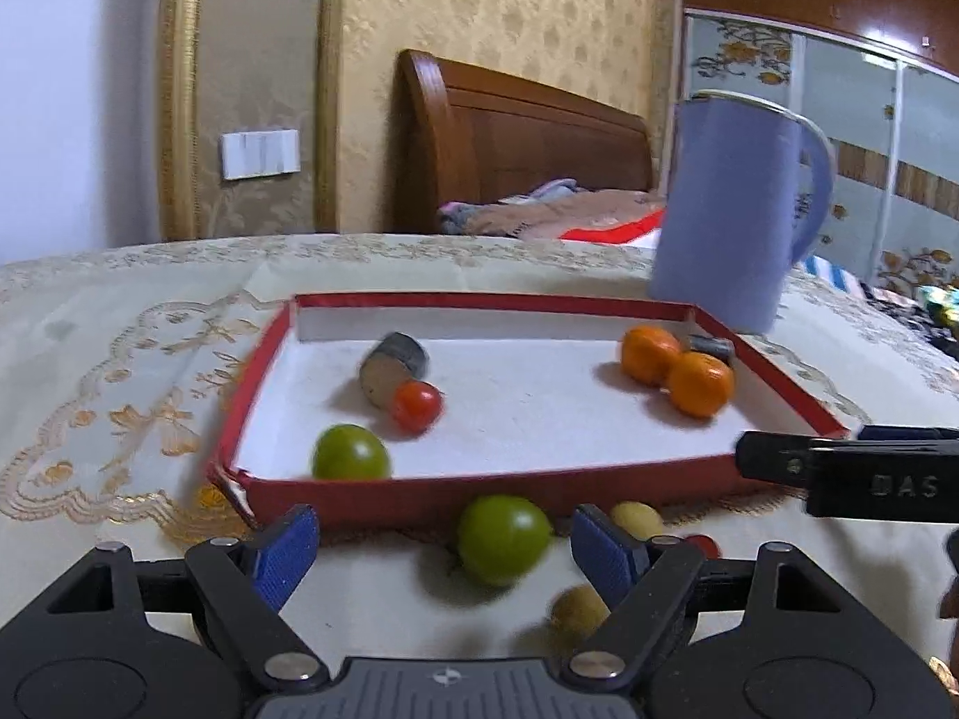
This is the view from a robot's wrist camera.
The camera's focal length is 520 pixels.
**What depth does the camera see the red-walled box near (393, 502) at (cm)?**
19 centimeters

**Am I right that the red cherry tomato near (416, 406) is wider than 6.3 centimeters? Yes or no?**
no

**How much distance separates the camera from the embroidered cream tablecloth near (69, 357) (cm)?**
31 centimeters

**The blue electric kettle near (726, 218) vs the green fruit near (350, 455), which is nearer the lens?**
the green fruit

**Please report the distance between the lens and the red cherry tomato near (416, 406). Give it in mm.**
258 millimeters

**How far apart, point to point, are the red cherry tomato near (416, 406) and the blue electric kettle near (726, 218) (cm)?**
36 centimeters

